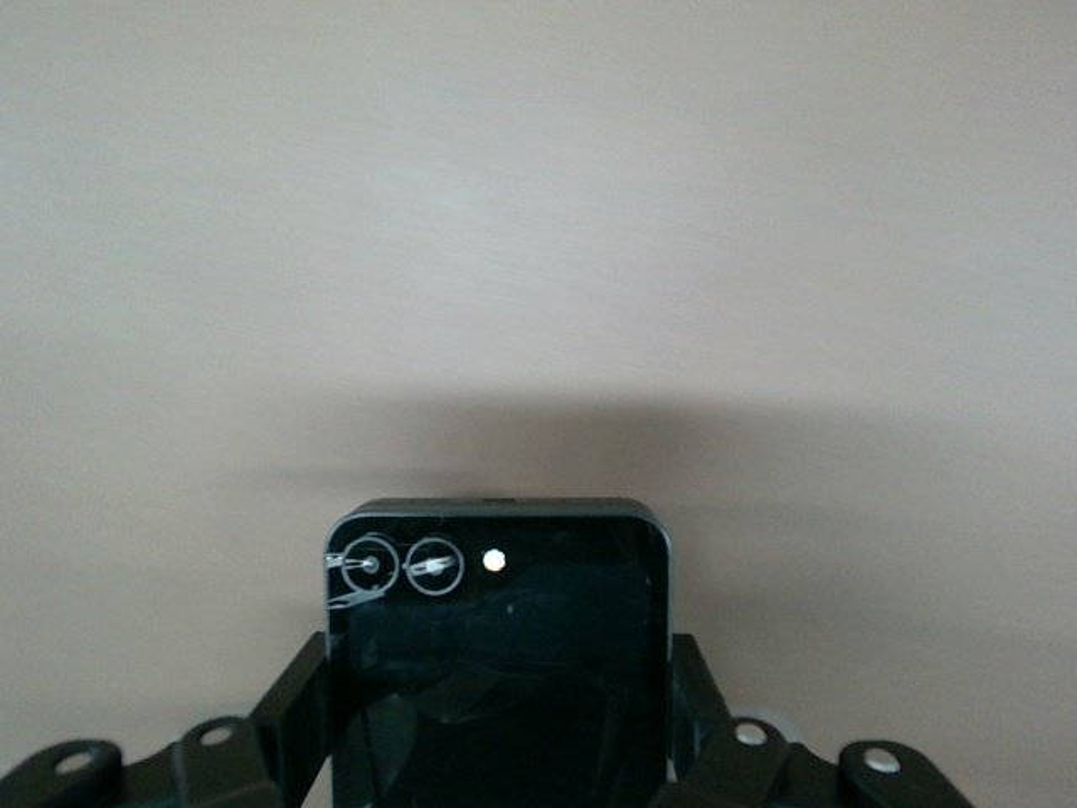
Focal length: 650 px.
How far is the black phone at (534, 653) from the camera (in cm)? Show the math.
True span ≈ 6.9 cm
Edge pixels: (327, 653), (668, 653)
Span in pixels = 668 − 327 = 341 px
Depth = focal length × true span / span in pixels = 650 × 6.9 / 341 = 13.2 cm
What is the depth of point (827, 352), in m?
0.189
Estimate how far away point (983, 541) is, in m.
0.194
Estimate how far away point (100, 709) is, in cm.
20.9
